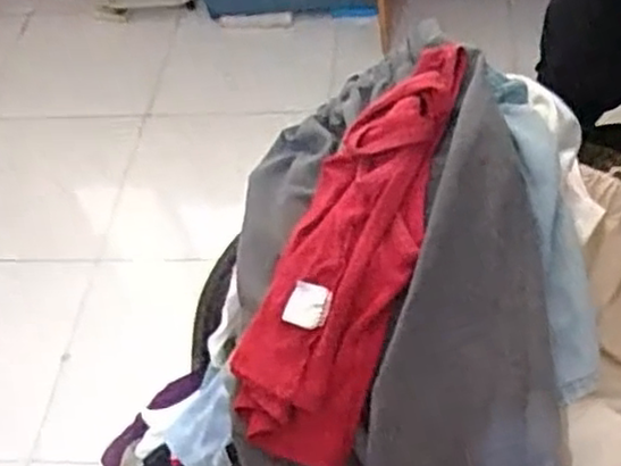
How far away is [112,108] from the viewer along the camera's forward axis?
2140 mm

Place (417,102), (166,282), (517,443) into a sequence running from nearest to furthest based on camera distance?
1. (517,443)
2. (417,102)
3. (166,282)

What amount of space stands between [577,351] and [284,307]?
9.28 inches

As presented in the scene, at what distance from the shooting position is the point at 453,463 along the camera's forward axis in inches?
23.30

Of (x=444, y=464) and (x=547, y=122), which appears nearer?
(x=444, y=464)

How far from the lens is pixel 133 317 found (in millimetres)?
1790

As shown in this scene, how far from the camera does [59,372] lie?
5.742ft

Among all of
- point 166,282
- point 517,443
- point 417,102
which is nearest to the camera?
point 517,443

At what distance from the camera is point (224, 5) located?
2210 millimetres

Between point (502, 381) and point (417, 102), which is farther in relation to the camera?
point (417, 102)

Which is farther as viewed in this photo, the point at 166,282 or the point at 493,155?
the point at 166,282

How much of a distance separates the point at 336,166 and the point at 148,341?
1202 millimetres

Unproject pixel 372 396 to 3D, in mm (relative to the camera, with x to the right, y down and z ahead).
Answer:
(50, 129, 608)

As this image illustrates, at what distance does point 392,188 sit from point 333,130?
0.19 m

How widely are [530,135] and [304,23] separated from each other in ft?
5.21

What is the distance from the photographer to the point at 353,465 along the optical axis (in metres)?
0.62

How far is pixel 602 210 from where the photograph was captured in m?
0.60

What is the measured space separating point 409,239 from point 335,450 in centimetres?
18.2

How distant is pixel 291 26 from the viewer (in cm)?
215.0

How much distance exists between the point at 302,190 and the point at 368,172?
0.364 ft

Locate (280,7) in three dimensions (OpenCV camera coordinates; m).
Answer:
(-0.078, -0.617, 2.162)

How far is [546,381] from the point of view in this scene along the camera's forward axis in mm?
579

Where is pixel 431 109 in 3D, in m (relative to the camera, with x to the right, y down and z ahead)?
(0.104, -0.104, 0.656)
